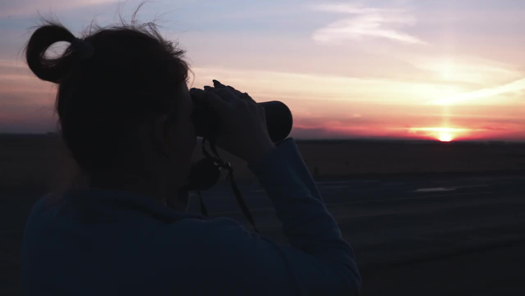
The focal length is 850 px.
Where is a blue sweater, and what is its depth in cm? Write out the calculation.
Position in the image: (187, 243)
Opposite edges: (22, 251), (348, 243)
Size in pixels = sqrt((348 - 22)^2 + (251 - 243)^2) = 326 px
Physical size ≈ 45.0 cm
Depth = focal length * physical size / size in pixels = 850 * 45.0 / 326 = 117.3 cm
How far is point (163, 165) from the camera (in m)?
1.256
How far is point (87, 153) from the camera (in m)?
1.221
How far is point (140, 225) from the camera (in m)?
1.162
